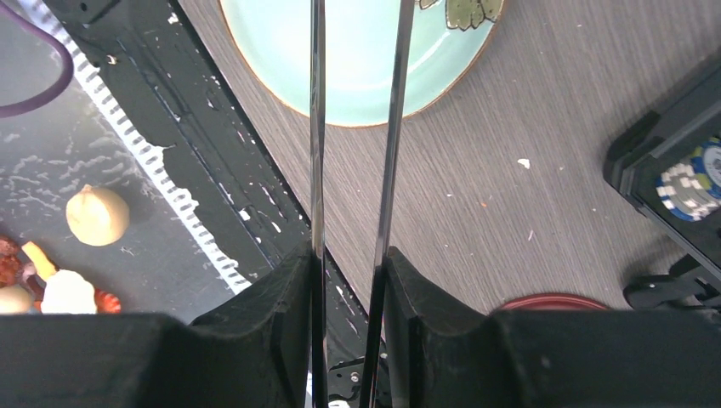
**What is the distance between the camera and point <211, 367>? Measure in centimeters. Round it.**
Around 5 cm.

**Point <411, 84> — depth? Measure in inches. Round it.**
That's 10 in.

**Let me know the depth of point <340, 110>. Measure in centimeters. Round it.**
Approximately 28 cm.

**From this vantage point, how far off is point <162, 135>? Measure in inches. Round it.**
The camera is 13 in from point <162, 135>.

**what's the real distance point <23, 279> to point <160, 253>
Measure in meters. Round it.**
Estimated: 0.21 m.

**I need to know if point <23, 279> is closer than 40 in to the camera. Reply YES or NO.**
YES.

